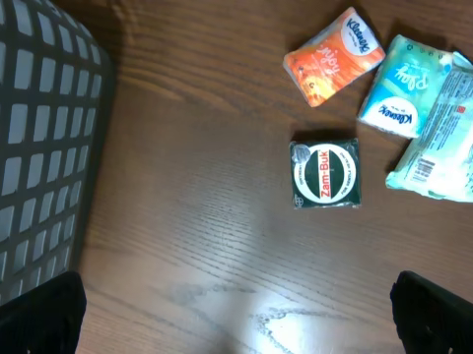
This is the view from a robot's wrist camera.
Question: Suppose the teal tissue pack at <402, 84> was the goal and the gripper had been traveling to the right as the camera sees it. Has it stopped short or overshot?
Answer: stopped short

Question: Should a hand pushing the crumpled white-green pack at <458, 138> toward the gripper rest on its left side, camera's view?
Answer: no

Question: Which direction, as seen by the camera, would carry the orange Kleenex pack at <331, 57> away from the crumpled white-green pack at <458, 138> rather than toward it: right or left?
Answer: left

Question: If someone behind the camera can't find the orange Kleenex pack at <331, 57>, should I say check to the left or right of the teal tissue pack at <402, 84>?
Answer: left

